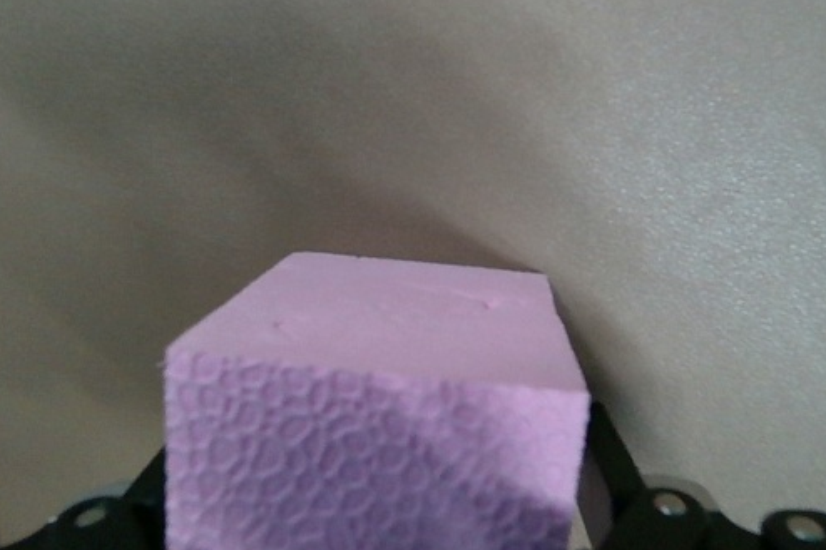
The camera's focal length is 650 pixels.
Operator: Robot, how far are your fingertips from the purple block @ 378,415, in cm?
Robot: 7.8 centimetres
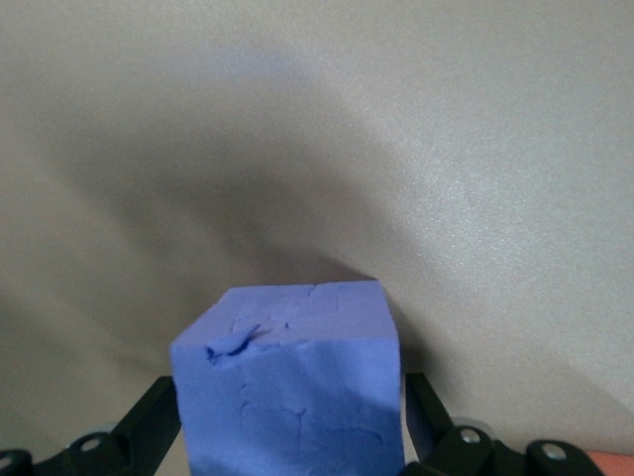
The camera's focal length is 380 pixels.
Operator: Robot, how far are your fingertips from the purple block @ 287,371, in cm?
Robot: 7.0 centimetres
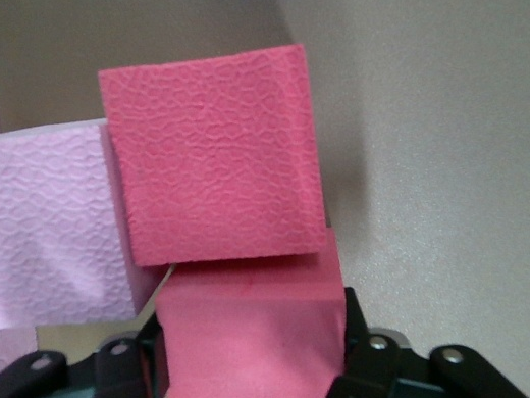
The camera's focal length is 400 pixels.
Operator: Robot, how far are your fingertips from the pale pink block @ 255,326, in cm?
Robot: 4.3 centimetres
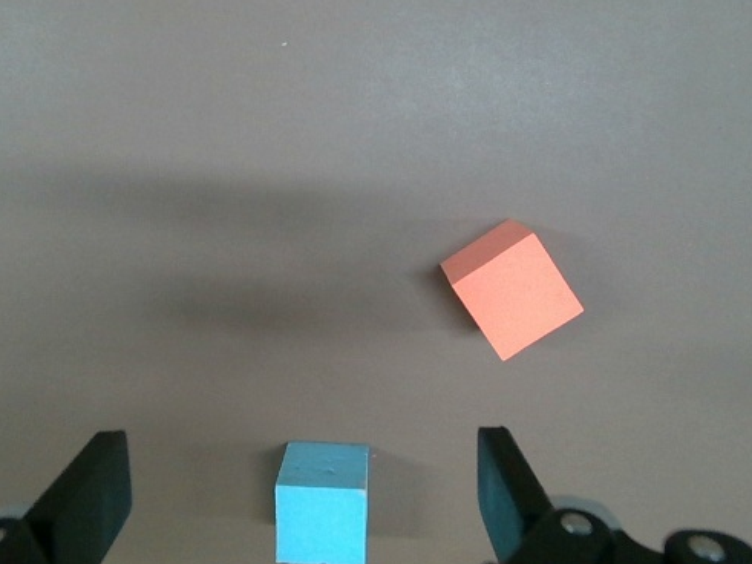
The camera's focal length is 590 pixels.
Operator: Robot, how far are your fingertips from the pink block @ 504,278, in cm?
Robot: 22.6 centimetres
